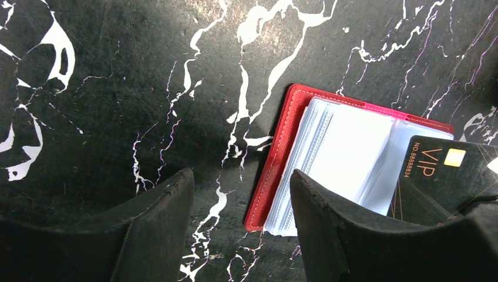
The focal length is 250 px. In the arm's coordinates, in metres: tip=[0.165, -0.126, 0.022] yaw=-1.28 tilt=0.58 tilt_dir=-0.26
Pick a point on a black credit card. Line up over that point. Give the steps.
Black credit card: pixel (448, 174)
Spot straight below the gripper: (235, 166)
Gap right in the picture ≈ 0.125 m
Gap up in the picture ≈ -0.004 m
Picture right, in the arm's axes = (cos(yaw), sin(yaw)) = (cos(-1.28), sin(-1.28)) = (0.287, -0.958)
Picture up, in the arm's axes = (-sin(yaw), cos(yaw)) = (0.958, 0.287)
Move = gap right × picture right + gap up × picture up = 0.125 × (0.287, -0.958) + (-0.004) × (0.958, 0.287) = (0.032, -0.121) m
Goal = tip + move = (0.165, -0.126) + (0.032, -0.121) = (0.197, -0.247) m
Distance to move = √(0.032² + (-0.121)²) = 0.125 m
Lined up to begin with (within 0.02 m)? 0.125 ≥ 0.02, so no
